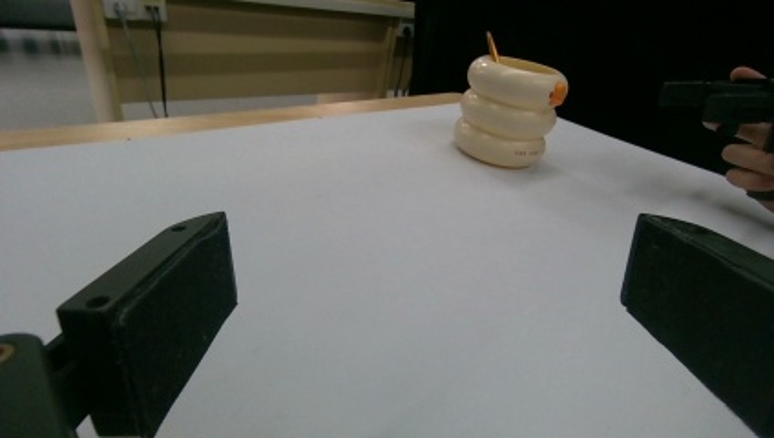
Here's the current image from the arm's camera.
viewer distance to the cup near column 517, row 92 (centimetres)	38
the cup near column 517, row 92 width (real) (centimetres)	10
